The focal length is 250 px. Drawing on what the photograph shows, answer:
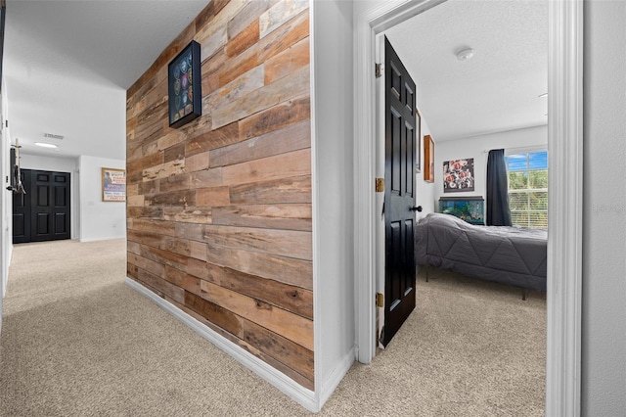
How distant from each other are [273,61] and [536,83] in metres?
3.40

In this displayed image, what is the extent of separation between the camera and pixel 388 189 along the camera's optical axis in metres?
1.56

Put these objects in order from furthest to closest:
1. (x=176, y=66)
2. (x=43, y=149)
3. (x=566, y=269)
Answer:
(x=43, y=149)
(x=176, y=66)
(x=566, y=269)

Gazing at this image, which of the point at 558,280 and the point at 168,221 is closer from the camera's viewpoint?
the point at 558,280

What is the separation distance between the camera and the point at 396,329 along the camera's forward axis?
175 centimetres

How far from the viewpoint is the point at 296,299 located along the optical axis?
47.1 inches

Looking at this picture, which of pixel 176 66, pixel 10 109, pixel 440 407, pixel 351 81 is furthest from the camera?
pixel 10 109

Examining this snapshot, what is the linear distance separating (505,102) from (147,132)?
448cm

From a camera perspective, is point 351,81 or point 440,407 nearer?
point 440,407

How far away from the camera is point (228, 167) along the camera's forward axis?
4.98ft

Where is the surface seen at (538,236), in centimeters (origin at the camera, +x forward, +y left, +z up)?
(258, -230, -28)

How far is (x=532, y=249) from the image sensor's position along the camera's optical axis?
7.58ft

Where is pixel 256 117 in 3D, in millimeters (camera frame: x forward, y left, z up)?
(1342, 299, 481)

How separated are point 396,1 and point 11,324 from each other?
3.30 m

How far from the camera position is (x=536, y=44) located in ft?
7.22

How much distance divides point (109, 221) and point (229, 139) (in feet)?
23.9

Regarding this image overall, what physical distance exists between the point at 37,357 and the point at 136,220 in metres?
1.33

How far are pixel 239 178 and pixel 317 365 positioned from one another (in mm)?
1028

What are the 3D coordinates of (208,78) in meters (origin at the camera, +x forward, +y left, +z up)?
(1.66, 0.68, 0.85)

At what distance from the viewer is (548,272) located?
89 cm

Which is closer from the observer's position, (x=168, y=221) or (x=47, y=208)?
(x=168, y=221)

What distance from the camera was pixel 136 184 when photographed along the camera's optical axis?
8.32 feet

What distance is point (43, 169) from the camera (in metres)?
6.25
